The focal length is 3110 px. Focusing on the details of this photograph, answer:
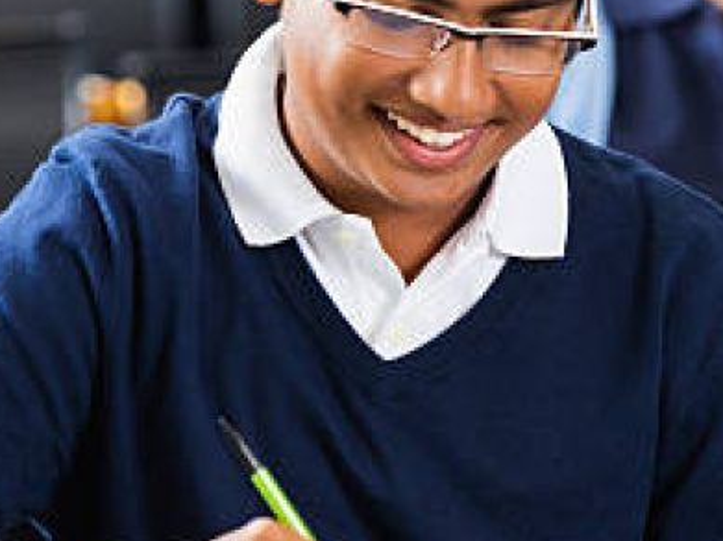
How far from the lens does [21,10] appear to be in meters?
3.94

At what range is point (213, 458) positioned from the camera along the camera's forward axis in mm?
1528

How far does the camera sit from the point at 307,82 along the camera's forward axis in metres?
1.53

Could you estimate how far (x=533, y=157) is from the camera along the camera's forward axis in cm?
157

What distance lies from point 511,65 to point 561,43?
27 millimetres

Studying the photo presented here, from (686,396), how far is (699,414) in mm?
12

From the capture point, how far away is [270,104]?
158cm

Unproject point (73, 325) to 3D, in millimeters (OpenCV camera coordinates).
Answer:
(-137, 26, 1489)

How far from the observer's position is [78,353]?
149 centimetres

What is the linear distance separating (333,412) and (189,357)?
0.08 metres

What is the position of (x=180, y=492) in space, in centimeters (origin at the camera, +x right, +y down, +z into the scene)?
(-9, 11, 154)

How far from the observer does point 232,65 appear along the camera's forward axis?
2756 mm

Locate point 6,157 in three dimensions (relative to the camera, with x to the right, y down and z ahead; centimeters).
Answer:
(-31, -10, 273)

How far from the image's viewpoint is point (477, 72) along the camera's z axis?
1462 mm

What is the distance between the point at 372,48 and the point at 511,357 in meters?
0.17

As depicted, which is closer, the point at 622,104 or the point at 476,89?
the point at 476,89

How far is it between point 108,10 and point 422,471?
2434mm

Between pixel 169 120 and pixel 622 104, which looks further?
pixel 622 104

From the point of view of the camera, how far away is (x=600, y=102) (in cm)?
258

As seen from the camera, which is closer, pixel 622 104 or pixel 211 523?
pixel 211 523

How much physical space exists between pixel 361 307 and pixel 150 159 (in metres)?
0.13
